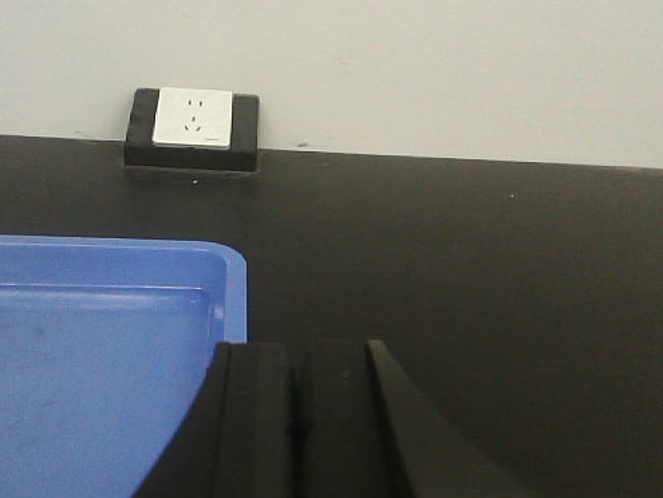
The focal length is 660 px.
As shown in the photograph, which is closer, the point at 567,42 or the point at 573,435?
the point at 573,435

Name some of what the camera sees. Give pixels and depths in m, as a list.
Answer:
- blue tray (71, 242): 0.470 m

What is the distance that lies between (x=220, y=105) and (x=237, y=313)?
406 mm

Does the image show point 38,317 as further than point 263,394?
Yes

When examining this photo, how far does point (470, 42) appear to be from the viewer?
0.784 m

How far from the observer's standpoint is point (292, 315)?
47.6 centimetres

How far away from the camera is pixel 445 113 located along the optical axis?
819mm

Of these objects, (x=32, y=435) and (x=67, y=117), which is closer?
(x=32, y=435)

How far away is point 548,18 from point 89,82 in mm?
542

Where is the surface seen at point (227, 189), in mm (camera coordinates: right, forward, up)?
(-108, 682, 62)

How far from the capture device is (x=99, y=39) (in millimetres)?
744

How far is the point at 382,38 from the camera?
773 mm

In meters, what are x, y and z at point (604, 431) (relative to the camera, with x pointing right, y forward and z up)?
(0.156, 0.399, -0.104)

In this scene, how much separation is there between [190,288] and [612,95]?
0.603 metres

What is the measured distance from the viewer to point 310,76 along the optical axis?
78.5 centimetres

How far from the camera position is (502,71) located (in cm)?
80.3

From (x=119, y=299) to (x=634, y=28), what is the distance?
669 mm

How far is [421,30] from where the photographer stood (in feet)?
2.535
